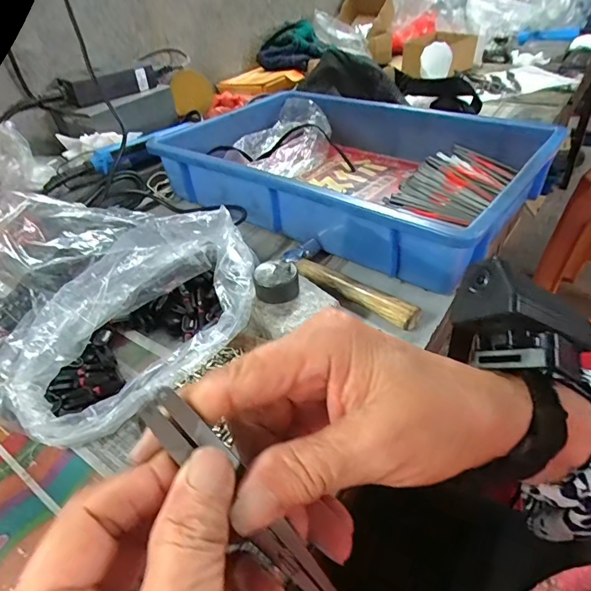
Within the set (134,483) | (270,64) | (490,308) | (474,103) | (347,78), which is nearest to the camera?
(134,483)

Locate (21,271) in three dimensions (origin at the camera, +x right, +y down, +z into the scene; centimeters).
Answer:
(-23.7, -2.1, 37.9)

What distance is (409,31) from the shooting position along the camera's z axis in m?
1.245

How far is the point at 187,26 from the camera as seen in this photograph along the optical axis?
0.799 meters

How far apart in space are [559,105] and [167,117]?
2.387ft

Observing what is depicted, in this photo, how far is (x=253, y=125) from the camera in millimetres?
683

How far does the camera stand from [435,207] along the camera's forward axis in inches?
18.86

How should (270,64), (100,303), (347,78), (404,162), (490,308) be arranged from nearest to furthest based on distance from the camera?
1. (490,308)
2. (100,303)
3. (404,162)
4. (347,78)
5. (270,64)

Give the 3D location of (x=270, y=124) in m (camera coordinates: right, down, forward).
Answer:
(-0.041, -0.281, 0.715)

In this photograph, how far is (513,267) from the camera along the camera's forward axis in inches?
64.75

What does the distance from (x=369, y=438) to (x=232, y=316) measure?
223 mm

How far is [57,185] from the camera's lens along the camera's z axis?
0.569m

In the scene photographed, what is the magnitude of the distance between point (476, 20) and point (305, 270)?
1152 mm

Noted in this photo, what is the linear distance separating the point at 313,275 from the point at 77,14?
55.2 centimetres

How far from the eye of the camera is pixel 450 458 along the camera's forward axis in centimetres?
15.5

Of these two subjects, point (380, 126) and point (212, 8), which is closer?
point (380, 126)

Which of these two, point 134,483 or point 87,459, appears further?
point 87,459

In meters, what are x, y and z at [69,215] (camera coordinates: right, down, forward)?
(-0.216, -0.077, 0.417)

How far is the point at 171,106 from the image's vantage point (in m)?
0.698

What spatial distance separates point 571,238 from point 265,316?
1.122m

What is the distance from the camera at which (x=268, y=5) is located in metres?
0.944

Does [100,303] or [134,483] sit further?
[100,303]

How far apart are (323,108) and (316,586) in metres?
0.647
